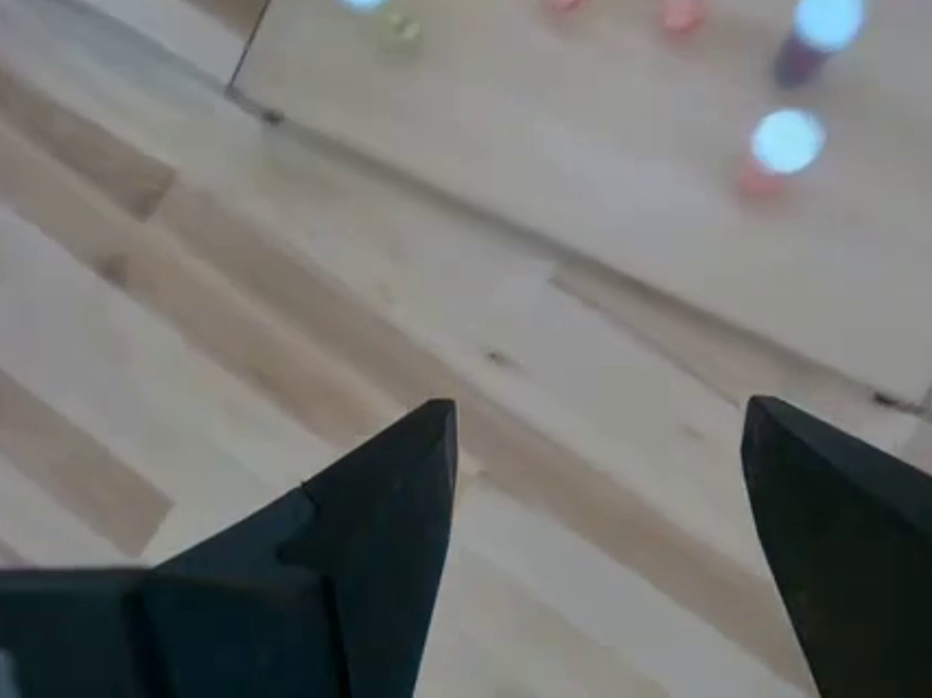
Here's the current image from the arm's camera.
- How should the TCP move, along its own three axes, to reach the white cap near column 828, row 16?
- 11.2 cm right, 6.6 cm up and 22.7 cm forward
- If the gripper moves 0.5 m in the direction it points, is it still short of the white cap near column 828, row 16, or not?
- no
